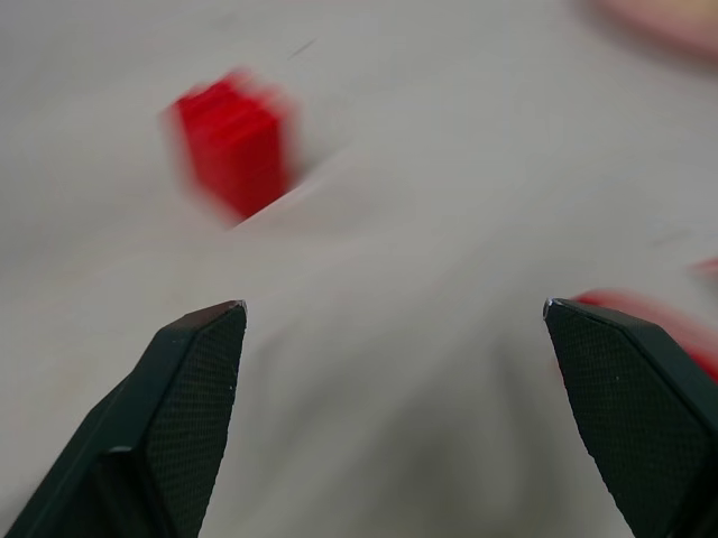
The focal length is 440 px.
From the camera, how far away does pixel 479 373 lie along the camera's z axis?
13.7cm

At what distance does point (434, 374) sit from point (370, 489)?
4.1cm

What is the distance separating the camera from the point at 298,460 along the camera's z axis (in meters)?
0.108

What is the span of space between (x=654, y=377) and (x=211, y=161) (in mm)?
153

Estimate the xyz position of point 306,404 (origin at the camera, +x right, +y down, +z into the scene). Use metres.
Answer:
(-0.013, 0.037, 0.121)

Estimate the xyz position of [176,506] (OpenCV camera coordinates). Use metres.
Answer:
(-0.026, 0.035, 0.064)

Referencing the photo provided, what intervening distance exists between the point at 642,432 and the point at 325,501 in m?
0.069

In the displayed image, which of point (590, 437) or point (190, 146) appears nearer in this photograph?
point (590, 437)

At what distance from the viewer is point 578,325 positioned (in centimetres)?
8.9

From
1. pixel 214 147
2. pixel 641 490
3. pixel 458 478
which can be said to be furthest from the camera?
pixel 214 147

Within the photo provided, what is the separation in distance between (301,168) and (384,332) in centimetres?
8.7

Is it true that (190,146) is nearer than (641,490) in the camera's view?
No

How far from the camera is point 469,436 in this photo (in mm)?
124

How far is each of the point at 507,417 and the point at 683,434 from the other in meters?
0.069

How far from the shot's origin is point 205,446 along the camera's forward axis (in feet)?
0.244

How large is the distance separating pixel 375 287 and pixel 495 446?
0.211ft

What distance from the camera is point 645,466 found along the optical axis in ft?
0.222

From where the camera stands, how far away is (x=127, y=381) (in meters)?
0.065

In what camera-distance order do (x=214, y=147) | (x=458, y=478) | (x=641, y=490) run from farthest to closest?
(x=214, y=147), (x=458, y=478), (x=641, y=490)

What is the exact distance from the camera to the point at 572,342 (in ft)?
0.299

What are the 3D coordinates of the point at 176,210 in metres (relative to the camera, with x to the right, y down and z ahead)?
(-0.069, -0.023, 0.173)

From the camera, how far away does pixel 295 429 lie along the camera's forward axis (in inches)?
4.48

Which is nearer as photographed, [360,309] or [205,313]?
[205,313]
